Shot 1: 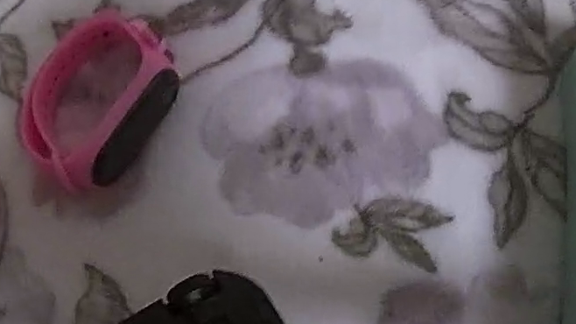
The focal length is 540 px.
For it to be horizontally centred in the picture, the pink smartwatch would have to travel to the right.
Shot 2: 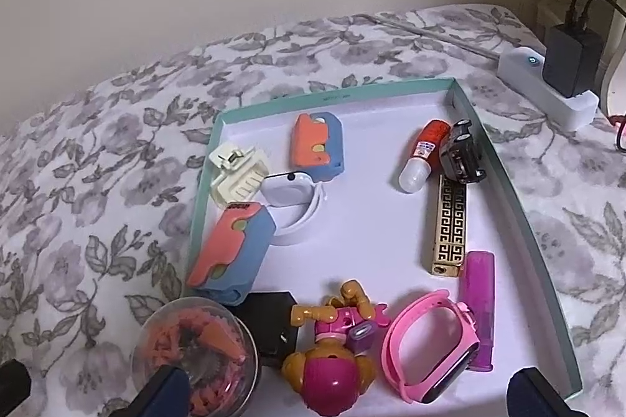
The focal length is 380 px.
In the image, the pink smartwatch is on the right.
